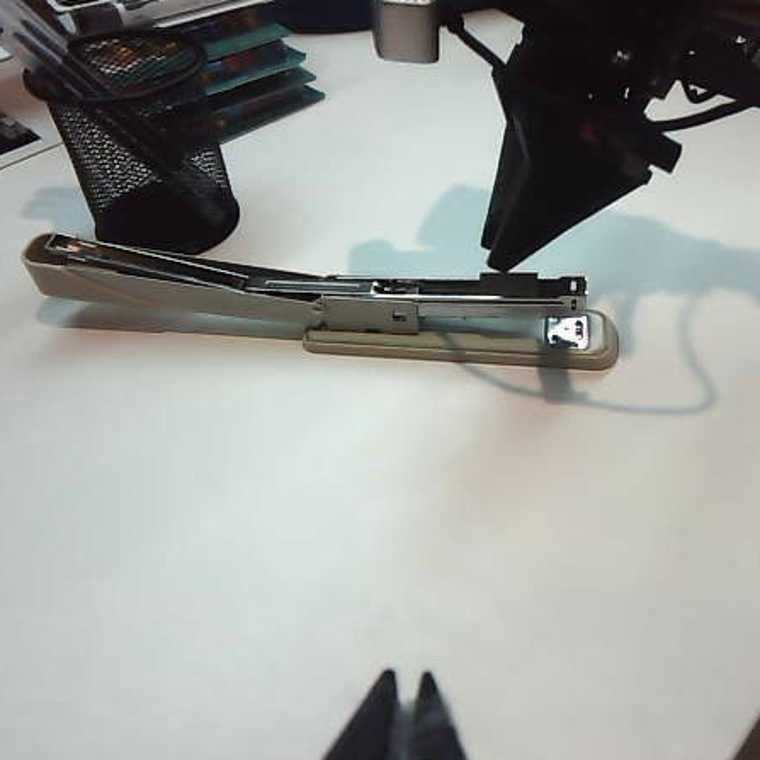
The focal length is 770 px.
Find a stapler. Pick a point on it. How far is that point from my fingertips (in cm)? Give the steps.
Where the fingertips would meet: pixel (405, 701), depth: about 9.5 cm
Stapler: pixel (524, 320), depth: about 40.1 cm
Ahead = object depth - fingertip depth = 40.1 - 9.5 = 30.6 cm
Right of the fingertips: about 3.2 cm
Down from the fingertips: about -7.5 cm
Straight-line distance = sqrt(ahead^2 + right^2 + down^2) = sqrt(30.6^2 + 3.2^2 + (-7.5)^2) = 31.7 cm
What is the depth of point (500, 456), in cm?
35.1
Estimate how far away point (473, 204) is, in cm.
48.8
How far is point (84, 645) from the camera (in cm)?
28.8
